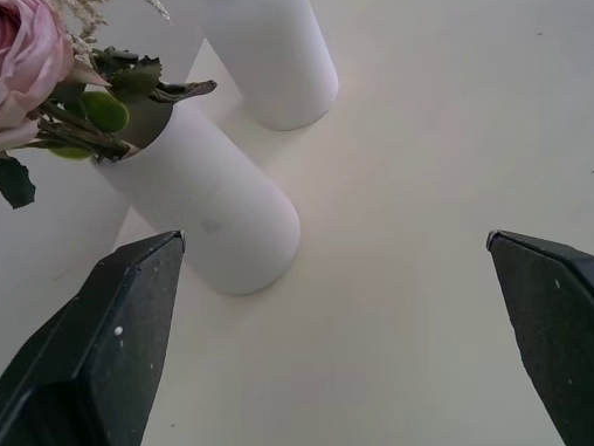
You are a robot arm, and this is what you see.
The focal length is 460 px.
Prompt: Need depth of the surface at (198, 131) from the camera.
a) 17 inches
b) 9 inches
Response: b) 9 inches

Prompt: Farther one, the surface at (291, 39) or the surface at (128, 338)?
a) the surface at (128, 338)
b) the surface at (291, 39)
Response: b) the surface at (291, 39)

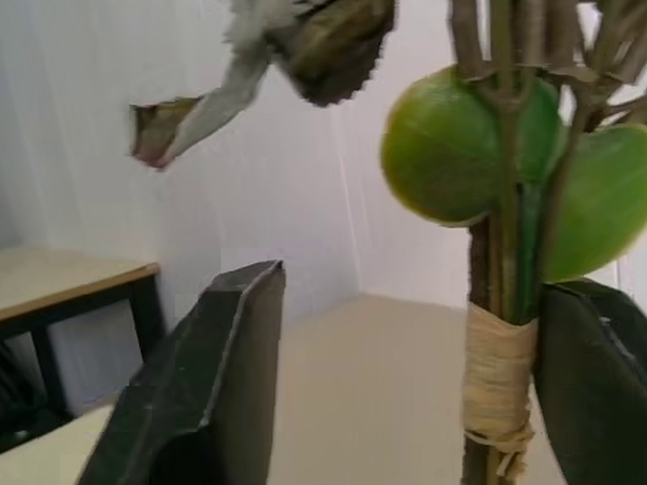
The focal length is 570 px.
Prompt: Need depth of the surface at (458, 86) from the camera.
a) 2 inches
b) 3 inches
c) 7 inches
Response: b) 3 inches

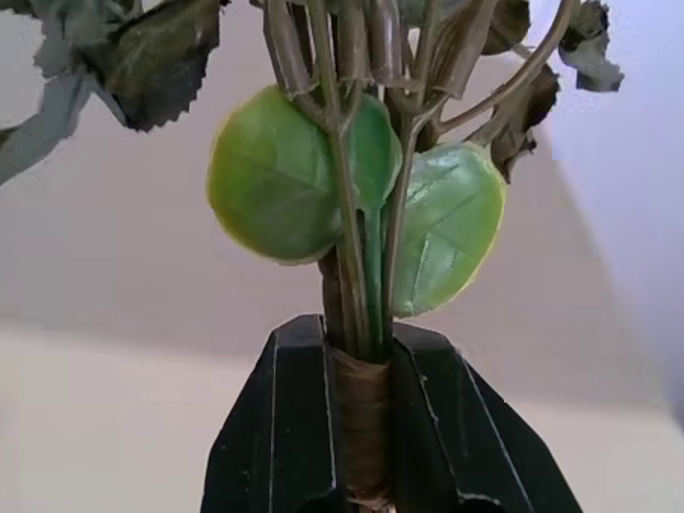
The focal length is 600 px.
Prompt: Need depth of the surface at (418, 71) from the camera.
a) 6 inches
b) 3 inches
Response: b) 3 inches

